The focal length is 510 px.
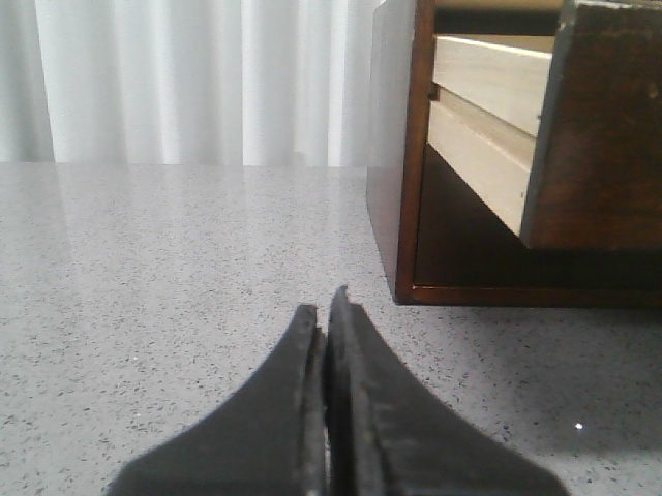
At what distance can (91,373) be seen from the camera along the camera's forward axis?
278 mm

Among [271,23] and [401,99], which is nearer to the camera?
[401,99]

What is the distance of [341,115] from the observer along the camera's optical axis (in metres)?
0.74

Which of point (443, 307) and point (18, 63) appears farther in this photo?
point (18, 63)

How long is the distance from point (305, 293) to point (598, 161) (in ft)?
0.80

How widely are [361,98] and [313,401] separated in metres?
0.68

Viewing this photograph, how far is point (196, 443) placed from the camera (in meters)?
0.06

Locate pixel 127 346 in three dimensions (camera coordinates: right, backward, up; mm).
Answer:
(-121, -302, -72)

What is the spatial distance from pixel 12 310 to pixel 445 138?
0.990 ft

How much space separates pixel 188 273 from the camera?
15.78 inches

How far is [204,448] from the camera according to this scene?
0.06 m

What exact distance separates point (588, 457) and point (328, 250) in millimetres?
266

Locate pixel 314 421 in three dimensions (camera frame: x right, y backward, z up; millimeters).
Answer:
(-3, -82, -32)

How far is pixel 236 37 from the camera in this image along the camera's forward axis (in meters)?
0.70

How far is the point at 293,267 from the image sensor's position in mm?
417

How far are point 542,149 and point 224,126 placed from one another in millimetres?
635

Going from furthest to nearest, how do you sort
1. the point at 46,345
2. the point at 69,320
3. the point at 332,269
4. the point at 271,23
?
the point at 271,23 > the point at 332,269 > the point at 69,320 > the point at 46,345

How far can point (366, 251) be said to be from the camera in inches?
17.72

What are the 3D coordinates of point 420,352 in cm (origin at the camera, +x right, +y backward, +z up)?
(5.2, -30.1, -7.6)

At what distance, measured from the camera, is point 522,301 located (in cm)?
35.4

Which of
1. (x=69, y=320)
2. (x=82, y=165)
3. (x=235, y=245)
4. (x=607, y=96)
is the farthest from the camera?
(x=82, y=165)

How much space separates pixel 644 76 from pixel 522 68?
3.9 centimetres

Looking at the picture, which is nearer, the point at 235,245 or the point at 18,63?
the point at 235,245
